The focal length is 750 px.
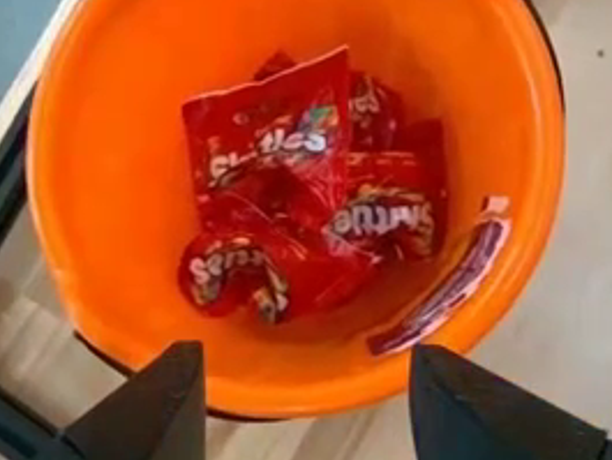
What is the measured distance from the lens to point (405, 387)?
0.729 feet

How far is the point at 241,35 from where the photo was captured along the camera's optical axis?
0.297 meters

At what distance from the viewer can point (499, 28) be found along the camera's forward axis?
0.231 m

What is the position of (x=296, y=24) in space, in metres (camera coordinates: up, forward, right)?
(0.081, 0.297, -0.004)

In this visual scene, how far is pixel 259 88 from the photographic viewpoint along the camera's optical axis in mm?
308

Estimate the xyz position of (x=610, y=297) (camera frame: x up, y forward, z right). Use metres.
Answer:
(-0.030, 0.346, 0.135)

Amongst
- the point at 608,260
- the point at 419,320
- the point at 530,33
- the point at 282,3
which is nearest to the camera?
the point at 530,33

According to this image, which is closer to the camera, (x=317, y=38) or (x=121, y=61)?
(x=121, y=61)

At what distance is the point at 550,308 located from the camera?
1.142 ft

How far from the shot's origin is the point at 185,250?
0.295 metres

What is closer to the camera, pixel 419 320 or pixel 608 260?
pixel 419 320

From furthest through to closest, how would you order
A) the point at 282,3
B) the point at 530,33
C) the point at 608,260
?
the point at 608,260, the point at 282,3, the point at 530,33

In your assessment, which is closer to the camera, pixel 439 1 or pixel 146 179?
pixel 439 1

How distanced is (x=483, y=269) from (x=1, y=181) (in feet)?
0.840

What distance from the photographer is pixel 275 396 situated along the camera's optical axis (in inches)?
8.80

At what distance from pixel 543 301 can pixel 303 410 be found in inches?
6.61

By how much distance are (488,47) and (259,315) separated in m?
0.129

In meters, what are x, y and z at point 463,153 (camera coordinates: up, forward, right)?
(0.030, 0.300, 0.061)

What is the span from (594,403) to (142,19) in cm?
25.3

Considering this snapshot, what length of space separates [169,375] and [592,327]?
294mm

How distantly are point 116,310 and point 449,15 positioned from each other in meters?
0.147

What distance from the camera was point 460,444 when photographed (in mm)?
88

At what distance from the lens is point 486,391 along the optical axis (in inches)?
3.53
